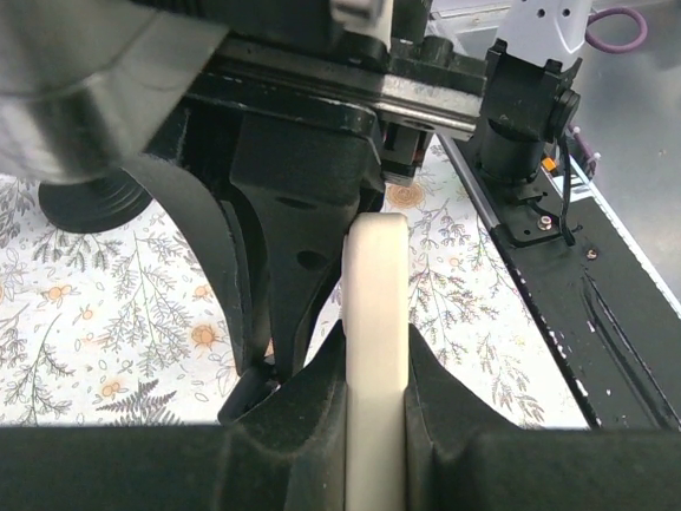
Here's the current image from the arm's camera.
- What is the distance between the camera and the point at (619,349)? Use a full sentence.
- The range from the camera to the point at (619,349) is 413 mm.
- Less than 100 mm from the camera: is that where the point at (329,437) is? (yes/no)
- yes
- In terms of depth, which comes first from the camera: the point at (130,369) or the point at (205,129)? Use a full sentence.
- Of the point at (130,369) and the point at (205,129), the one in front from the camera's view is the point at (205,129).
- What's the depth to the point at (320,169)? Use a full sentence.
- The z-distance from the camera to the point at (320,169) is 94 mm.
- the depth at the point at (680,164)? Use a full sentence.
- The estimated depth of the point at (680,164) from the camera is 534 mm.
